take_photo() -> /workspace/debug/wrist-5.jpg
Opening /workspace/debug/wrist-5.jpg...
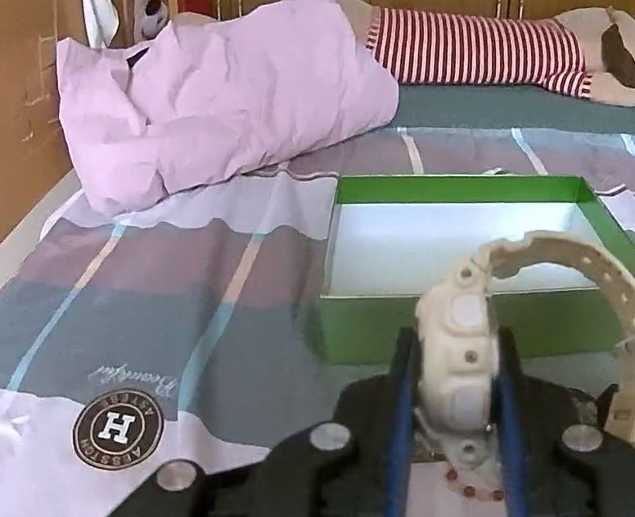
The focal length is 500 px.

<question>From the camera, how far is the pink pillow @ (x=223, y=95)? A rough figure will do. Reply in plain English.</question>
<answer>The depth is 69 centimeters.</answer>
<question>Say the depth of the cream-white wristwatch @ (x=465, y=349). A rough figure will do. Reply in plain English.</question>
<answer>10 centimeters.</answer>
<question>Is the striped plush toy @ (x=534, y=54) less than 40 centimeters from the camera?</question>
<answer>nope</answer>
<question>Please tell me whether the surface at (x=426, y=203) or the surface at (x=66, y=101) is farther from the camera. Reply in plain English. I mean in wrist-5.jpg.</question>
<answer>That's the surface at (x=66, y=101).</answer>
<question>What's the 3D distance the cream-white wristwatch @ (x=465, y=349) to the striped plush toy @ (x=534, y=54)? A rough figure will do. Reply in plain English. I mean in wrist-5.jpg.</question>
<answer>I'd say 112 centimeters.</answer>
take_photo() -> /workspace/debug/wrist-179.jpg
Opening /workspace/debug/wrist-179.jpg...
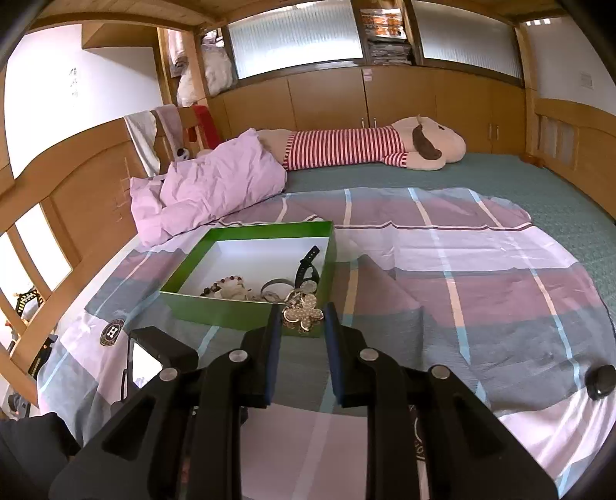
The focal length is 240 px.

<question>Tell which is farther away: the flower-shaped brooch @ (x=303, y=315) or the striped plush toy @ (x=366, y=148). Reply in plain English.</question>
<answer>Probably the striped plush toy.</answer>
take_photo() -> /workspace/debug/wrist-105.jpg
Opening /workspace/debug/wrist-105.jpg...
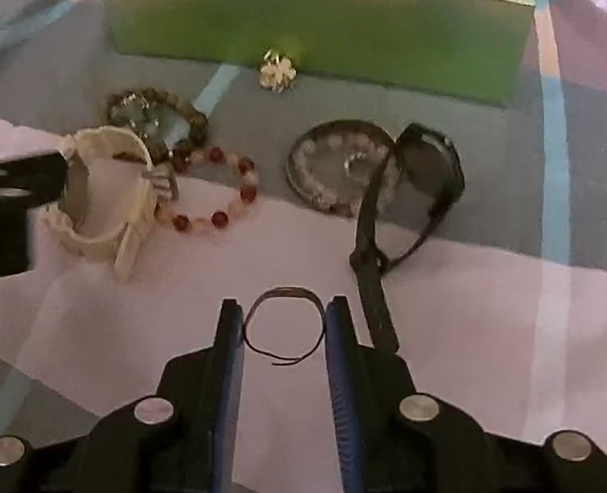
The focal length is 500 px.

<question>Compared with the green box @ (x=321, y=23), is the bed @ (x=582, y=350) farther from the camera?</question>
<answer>nope</answer>
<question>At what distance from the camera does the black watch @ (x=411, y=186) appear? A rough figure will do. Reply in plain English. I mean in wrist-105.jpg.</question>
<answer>Roughly 25 centimeters.</answer>
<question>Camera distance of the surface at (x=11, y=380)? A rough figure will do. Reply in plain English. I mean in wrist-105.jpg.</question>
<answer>The surface at (x=11, y=380) sits about 19 centimeters away.</answer>
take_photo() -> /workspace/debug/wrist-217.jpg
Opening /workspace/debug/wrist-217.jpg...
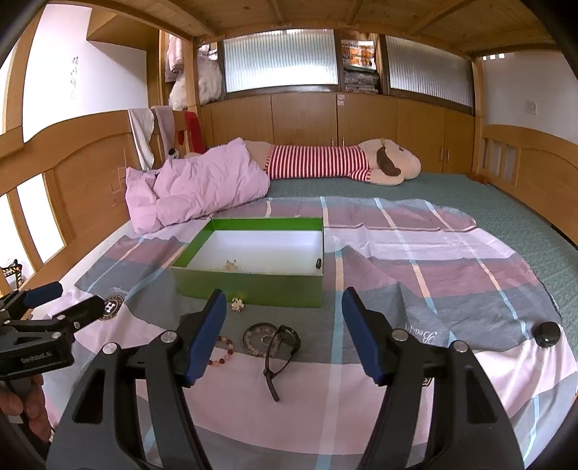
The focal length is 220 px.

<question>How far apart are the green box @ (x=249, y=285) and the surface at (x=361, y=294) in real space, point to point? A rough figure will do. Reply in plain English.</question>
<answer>roughly 20 centimeters</answer>
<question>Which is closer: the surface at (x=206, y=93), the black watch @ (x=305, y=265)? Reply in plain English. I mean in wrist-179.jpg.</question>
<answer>Pretty sure it's the black watch @ (x=305, y=265).</answer>
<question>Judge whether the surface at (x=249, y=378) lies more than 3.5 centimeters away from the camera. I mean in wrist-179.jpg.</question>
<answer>yep</answer>
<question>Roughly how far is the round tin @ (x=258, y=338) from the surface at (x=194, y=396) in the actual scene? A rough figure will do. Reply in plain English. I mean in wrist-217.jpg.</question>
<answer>Somewhere around 13 centimeters.</answer>
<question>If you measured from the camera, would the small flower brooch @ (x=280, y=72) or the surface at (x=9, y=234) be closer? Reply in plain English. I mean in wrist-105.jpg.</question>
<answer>Looks like the surface at (x=9, y=234).</answer>
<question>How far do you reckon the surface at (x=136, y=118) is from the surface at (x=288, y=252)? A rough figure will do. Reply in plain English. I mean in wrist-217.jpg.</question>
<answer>That's roughly 80 centimeters.</answer>
